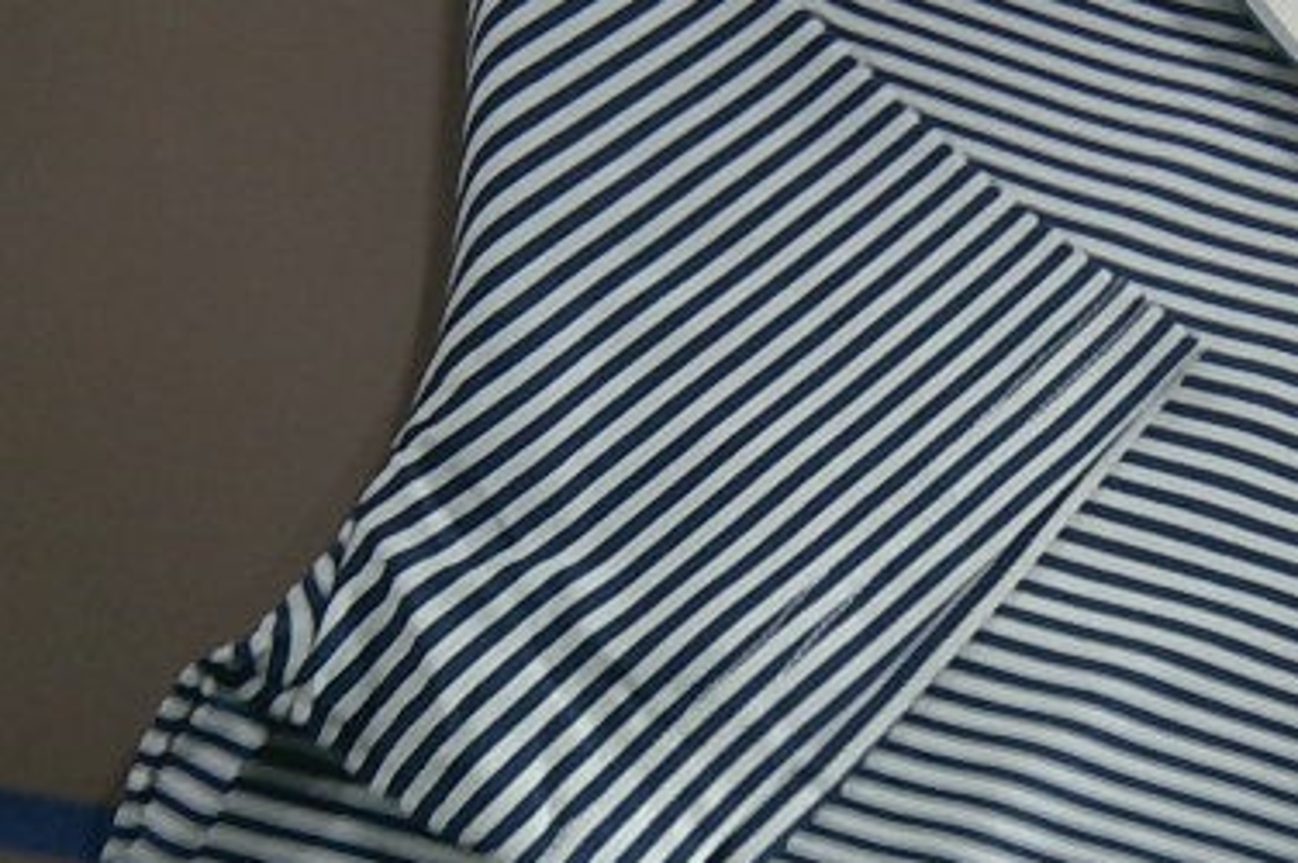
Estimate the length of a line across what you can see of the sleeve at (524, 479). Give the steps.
True size ≈ 16.4 cm
Opposite edges: (303, 735), (874, 78)
Apparent size = √((874 - 303)² + (735 - 78)²) = 870 px
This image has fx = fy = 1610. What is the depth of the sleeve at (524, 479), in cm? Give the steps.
Distance from the camera = focal length · true size / apparent size = 1610 · 16.4 / 870 = 30.3 cm
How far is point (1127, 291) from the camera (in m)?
0.309
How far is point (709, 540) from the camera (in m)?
0.285
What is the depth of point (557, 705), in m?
0.270
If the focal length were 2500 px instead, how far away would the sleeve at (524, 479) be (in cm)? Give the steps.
Distance from the camera = focal length · true size / apparent size = 2500 · 16.4 / 870 = 47.1 cm
